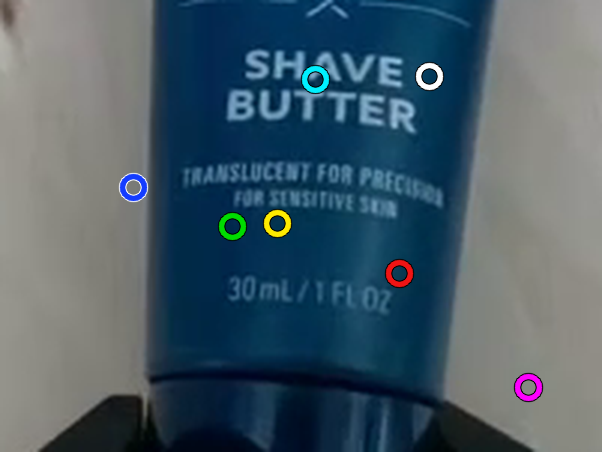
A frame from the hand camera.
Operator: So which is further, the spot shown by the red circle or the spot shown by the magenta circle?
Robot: The spot shown by the magenta circle
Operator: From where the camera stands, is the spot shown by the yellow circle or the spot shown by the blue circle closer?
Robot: The spot shown by the yellow circle
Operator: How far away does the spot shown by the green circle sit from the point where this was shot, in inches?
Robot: About 3.7 inches
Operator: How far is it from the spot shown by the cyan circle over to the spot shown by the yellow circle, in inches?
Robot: About 0.6 inches
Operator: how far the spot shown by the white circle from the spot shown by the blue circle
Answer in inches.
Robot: About 1.7 inches
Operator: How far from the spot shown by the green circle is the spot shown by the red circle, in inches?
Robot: About 0.7 inches
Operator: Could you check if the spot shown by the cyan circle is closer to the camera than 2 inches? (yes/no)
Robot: No
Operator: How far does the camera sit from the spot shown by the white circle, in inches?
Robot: About 4.0 inches
